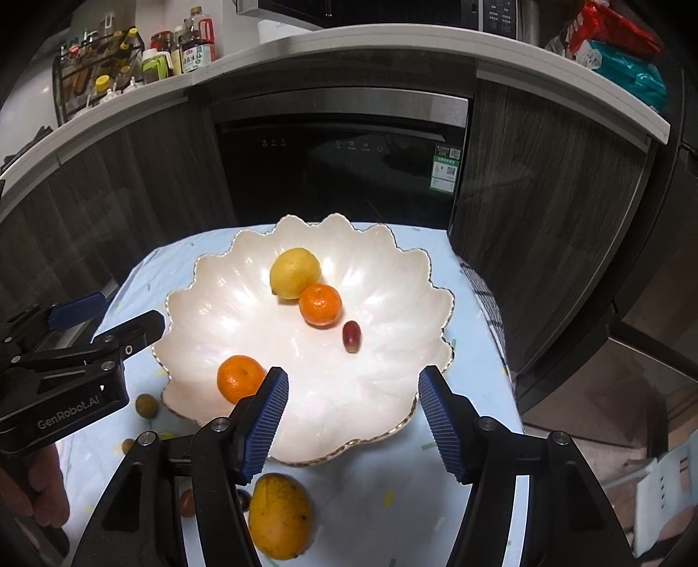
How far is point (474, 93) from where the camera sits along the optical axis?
27.5 centimetres

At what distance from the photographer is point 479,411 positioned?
214mm

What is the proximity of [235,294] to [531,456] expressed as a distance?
0.32 m

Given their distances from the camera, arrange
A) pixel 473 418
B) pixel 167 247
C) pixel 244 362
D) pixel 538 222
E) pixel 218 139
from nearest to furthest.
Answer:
pixel 473 418
pixel 244 362
pixel 538 222
pixel 167 247
pixel 218 139

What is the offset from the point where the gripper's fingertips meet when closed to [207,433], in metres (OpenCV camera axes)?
(-0.046, 0.005, -0.062)

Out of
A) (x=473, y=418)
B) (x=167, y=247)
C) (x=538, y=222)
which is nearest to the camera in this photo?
(x=473, y=418)

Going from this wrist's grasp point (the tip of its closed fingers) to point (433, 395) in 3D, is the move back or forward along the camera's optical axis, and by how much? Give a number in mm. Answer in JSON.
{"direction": "back", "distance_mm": 33}

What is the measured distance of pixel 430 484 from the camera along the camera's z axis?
17.7 centimetres

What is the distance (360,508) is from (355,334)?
0.16m

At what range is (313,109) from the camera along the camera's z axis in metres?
0.40

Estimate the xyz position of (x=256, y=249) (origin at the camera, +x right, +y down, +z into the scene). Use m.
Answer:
(-0.119, -0.064, 0.314)

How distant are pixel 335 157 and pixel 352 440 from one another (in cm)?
47.7

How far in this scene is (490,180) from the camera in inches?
14.35

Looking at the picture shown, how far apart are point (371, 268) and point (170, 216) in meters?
0.57

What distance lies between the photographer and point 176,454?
0.06 metres

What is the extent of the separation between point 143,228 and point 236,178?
0.28m

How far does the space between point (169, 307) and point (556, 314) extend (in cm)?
66.7

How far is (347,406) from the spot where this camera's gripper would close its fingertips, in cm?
10.8

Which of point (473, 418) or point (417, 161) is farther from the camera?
point (417, 161)

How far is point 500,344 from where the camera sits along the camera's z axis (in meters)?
0.27

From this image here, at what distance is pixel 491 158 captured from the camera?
33.7 cm

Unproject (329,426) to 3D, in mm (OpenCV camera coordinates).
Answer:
(-20, 105, 208)

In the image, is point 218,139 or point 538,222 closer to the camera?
point 538,222

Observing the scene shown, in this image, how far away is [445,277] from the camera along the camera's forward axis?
0.33 m

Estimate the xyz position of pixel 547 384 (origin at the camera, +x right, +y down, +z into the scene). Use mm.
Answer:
(455, 194, 488)

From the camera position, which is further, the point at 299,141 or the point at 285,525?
the point at 299,141

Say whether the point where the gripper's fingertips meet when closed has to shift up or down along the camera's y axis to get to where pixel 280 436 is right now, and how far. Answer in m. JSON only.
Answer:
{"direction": "down", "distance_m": 0.075}
